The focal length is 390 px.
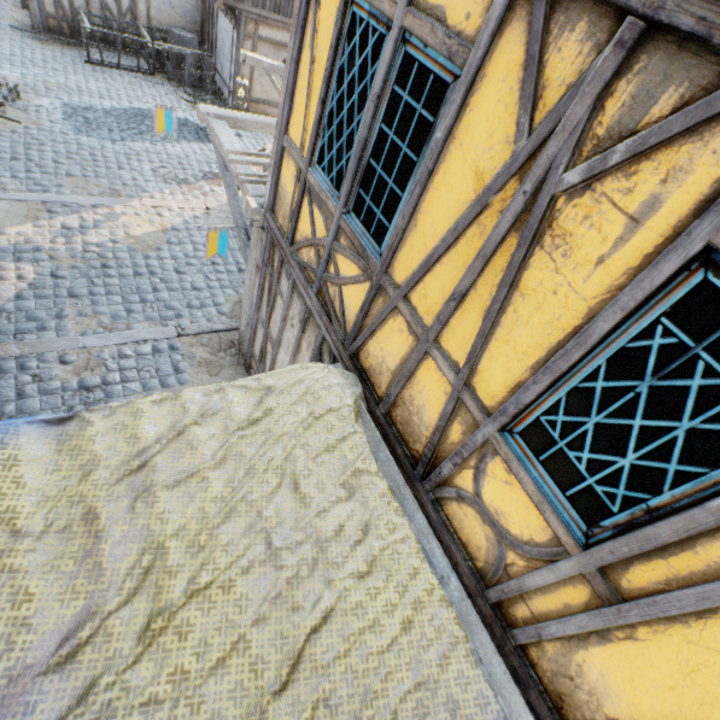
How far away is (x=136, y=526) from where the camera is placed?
2203 millimetres

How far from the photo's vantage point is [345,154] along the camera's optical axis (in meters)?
3.22

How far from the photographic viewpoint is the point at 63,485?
223 centimetres

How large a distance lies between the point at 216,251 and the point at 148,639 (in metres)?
4.28

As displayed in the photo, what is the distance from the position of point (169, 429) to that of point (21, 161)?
9888 mm

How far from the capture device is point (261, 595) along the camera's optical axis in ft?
7.16

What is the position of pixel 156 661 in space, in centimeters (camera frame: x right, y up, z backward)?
(-98, -144, -187)

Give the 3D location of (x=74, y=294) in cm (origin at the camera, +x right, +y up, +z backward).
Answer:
(-498, 114, -679)

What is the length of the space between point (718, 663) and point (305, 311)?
392 cm

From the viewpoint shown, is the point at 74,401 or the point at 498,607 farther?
the point at 74,401

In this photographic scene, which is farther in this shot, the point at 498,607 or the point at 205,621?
the point at 498,607

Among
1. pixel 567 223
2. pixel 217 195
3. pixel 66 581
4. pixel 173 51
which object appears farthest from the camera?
pixel 173 51

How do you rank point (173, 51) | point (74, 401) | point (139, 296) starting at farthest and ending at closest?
point (173, 51), point (139, 296), point (74, 401)

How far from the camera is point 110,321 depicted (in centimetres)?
668

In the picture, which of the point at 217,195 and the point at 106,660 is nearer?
the point at 106,660

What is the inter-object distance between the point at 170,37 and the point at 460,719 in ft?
63.3

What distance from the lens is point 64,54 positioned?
1252cm

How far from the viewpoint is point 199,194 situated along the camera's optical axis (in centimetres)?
994

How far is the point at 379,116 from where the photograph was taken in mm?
2781

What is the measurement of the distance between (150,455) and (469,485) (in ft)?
6.85

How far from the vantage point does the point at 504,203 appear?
80.2 inches

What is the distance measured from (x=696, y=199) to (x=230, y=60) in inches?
621

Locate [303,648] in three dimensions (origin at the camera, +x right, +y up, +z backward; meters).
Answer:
(-0.30, -1.54, -2.08)
